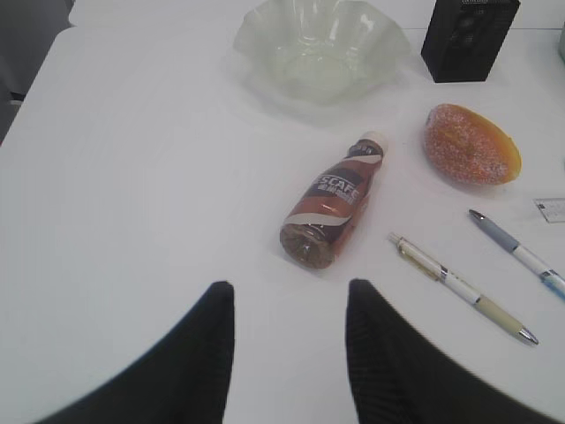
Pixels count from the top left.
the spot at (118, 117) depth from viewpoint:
53.5 centimeters
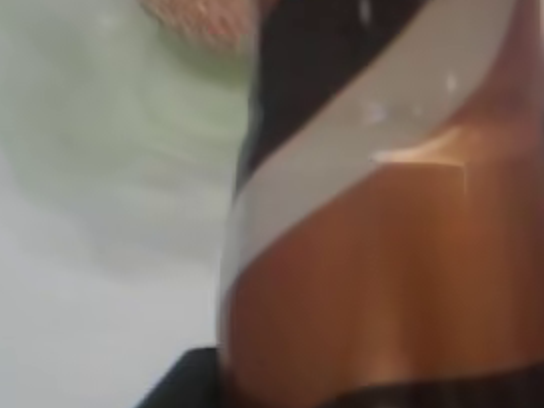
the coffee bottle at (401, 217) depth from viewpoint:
9.6 centimeters
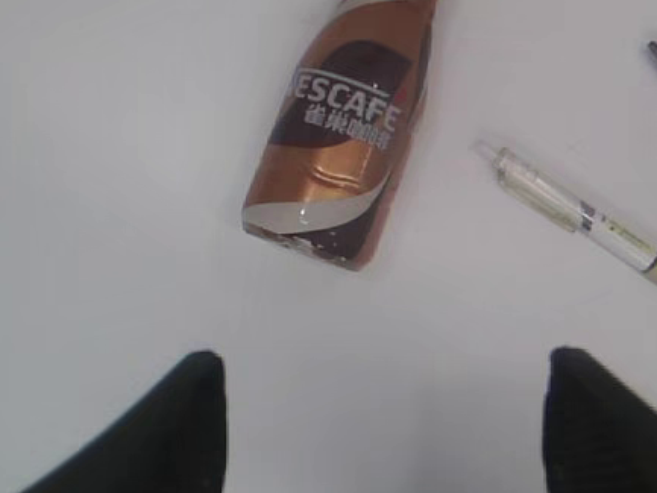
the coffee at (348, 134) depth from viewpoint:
28.9 centimeters
